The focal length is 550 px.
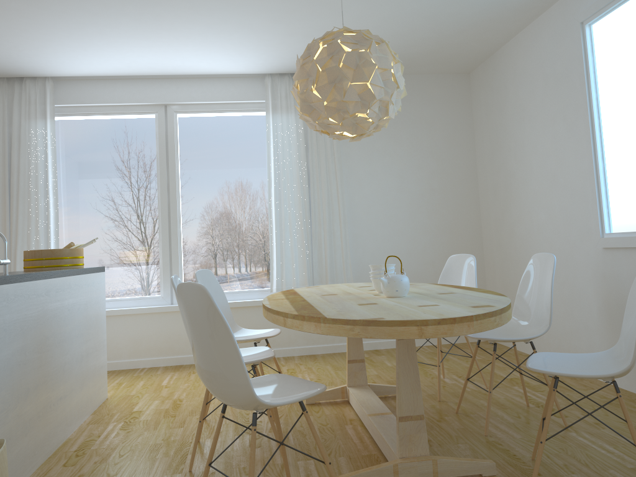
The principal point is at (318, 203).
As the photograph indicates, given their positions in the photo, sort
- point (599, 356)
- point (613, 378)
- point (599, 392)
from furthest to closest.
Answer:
point (599, 392) → point (599, 356) → point (613, 378)

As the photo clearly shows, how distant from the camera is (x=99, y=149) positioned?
5.23 m

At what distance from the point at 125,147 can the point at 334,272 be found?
2332 mm

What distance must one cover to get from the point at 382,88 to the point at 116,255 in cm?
338

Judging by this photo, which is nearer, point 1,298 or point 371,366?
point 1,298

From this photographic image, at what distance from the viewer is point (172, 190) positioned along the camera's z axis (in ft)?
17.2

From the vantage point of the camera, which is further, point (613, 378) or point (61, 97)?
point (61, 97)

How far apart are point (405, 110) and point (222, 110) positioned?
5.99 ft

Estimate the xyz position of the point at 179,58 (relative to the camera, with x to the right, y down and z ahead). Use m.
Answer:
(-1.20, -1.26, 4.76)

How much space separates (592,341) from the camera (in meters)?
3.79

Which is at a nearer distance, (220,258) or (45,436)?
(45,436)

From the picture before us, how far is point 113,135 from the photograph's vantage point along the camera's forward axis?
207 inches

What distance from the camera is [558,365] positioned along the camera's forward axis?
2.29 metres

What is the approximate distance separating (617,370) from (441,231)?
3.36 meters

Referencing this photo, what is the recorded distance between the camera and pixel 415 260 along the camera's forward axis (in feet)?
17.8

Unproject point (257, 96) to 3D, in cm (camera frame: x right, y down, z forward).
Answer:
(-59, -105, 537)

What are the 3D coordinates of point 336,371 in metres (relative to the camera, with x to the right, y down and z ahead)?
(0.15, 1.35, 4.43)

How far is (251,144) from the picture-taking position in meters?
5.41

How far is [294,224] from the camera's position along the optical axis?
17.0ft

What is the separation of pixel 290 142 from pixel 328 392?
2534 millimetres

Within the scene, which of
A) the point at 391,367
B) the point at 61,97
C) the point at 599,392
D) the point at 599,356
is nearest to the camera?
the point at 599,356

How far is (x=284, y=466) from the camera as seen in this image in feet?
8.32

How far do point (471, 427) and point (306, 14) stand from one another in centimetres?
294
